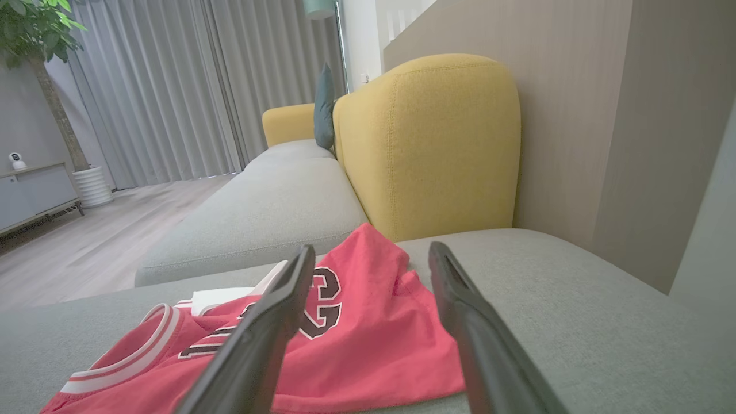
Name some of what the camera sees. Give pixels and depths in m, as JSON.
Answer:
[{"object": "yellow upholstered block", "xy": [437, 144], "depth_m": 0.545}]

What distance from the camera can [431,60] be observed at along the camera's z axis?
0.540 metres

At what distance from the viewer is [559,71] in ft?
1.602

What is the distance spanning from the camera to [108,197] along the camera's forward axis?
286.7cm

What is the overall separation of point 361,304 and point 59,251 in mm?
2420

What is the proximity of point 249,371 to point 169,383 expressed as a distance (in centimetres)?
22.8

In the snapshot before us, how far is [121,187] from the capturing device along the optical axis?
344.2 centimetres

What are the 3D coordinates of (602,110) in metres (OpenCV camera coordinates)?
(0.363, -0.184, 0.424)

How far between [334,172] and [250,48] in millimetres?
2936

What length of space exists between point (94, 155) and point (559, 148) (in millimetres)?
4343

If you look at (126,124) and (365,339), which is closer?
(365,339)

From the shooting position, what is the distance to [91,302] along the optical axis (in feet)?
1.389

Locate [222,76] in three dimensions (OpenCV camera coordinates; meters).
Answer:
(-1.686, -1.769, 3.226)

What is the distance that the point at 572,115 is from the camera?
478mm

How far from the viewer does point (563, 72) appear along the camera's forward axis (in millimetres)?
480

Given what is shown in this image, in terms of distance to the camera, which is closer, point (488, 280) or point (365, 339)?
point (365, 339)

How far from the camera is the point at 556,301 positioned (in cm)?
31.2

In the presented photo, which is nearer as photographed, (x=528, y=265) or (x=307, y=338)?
(x=307, y=338)
